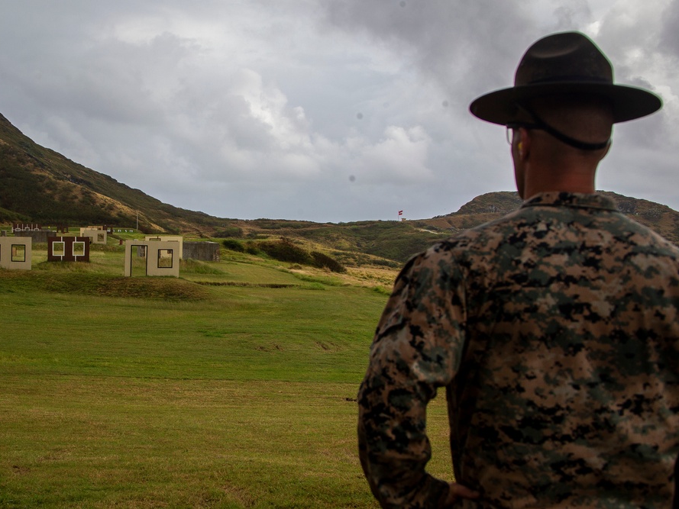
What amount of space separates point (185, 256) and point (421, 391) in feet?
134

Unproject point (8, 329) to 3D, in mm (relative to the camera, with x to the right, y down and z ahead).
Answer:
(-8882, 2007, 18457)

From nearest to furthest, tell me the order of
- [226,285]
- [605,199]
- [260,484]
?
1. [605,199]
2. [260,484]
3. [226,285]

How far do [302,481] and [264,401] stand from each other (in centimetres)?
611

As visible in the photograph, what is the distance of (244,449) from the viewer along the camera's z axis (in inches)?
287

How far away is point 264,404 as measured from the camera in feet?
37.7

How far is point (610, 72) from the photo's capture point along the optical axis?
91.7 inches

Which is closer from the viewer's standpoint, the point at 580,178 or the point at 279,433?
the point at 580,178

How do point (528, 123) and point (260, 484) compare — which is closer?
point (528, 123)

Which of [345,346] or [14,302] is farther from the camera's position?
[14,302]

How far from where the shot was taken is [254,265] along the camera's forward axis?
136 feet

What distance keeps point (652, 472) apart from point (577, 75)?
125 cm

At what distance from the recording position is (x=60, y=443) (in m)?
7.26

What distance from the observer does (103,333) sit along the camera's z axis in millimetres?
18786

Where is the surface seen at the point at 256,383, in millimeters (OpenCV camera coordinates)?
(-1643, 2547, 13682)

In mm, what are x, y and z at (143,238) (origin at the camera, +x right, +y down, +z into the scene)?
(-15491, -1267, 54773)

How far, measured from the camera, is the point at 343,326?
22.3 metres

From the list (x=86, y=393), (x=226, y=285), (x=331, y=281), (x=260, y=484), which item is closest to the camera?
(x=260, y=484)

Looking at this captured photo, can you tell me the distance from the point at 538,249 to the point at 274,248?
52069 mm

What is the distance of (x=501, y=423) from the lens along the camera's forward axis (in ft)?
6.92

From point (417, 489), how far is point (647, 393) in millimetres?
742

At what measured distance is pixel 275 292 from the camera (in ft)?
97.7

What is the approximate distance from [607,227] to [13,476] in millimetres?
5322
